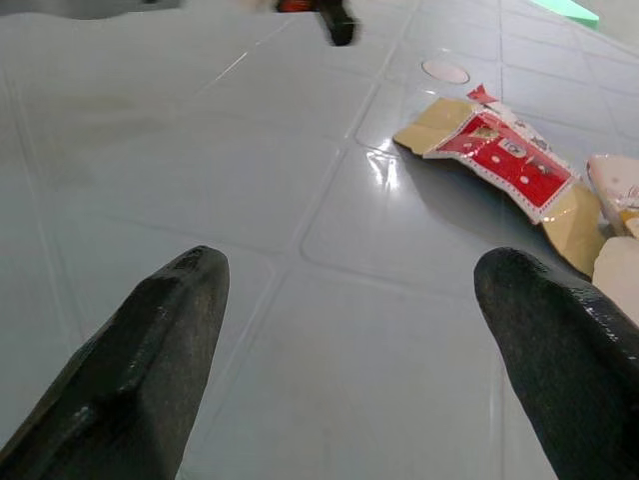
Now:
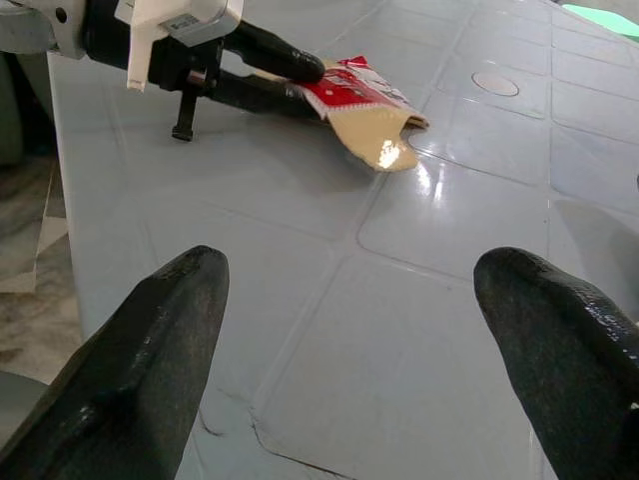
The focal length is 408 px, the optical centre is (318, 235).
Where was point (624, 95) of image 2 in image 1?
[572, 78]
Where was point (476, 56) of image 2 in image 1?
[426, 43]
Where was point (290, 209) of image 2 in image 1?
[226, 222]
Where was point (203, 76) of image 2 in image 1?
moved
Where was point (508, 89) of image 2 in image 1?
[459, 77]
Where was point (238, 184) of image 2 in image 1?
[167, 197]
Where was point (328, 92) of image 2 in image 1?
moved
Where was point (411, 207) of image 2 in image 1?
[360, 210]
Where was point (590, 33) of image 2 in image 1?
[537, 17]
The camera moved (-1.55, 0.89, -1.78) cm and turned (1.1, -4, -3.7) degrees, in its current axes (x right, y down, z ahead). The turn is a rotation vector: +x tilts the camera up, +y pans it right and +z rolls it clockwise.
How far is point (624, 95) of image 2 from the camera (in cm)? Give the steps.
Same point in image 1: (572, 78)
Lens distortion: small
Corrected for the turn = (572, 78) rotated by (-1.1, 4, 3.7) degrees = (621, 98)
Shift in x = 621 - 624 = -3 px, too small to triangulate
Depth ≈ 43.3 cm
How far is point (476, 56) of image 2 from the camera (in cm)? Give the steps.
Same point in image 1: (426, 43)
Lens distortion: small
Corrected for the turn = (426, 43) rotated by (-1.1, 4, 3.7) degrees = (468, 57)
Shift in x = 468 - 476 = -8 px, too small to triangulate
Depth ≈ 44.1 cm
